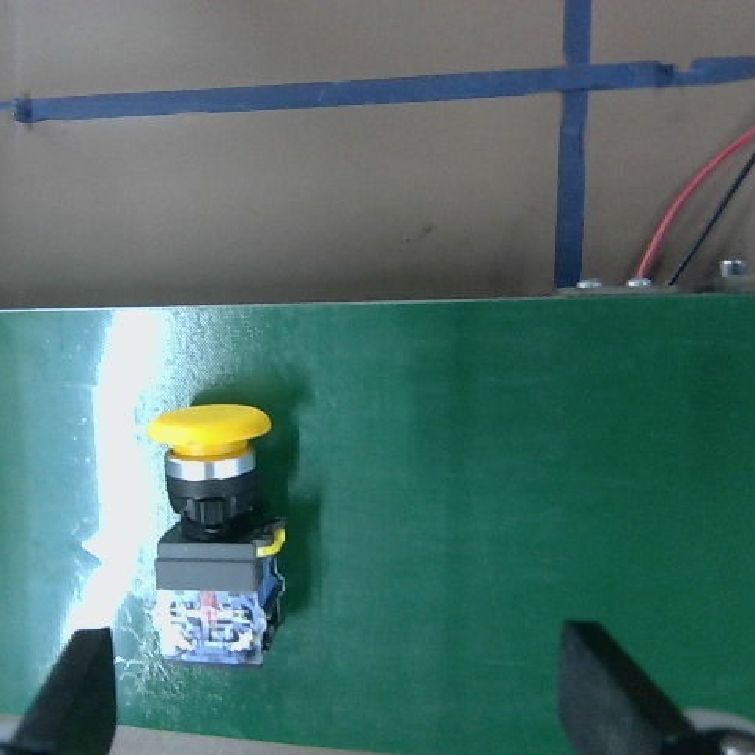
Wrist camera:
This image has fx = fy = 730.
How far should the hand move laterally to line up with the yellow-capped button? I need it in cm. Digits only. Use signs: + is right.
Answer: -3.3
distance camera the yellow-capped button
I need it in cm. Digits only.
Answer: 22.7
